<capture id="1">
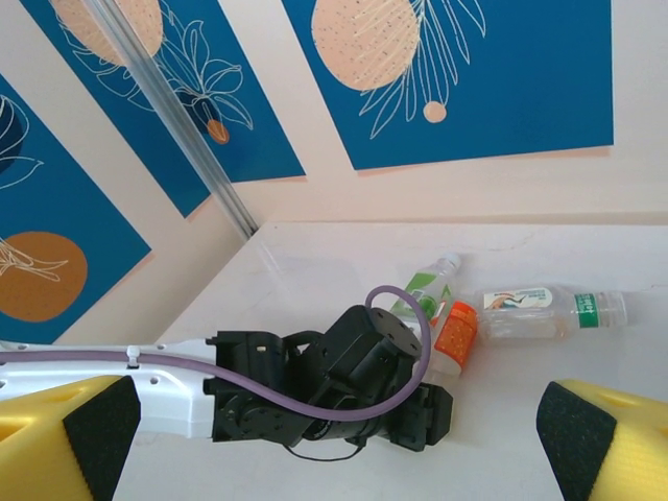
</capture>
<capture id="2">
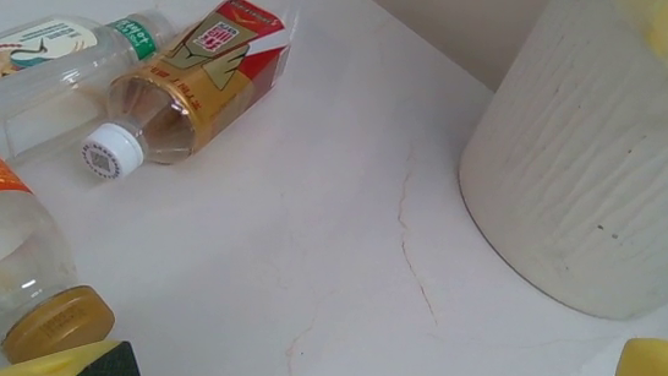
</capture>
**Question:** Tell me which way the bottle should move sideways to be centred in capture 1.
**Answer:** left

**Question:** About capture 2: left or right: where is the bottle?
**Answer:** left

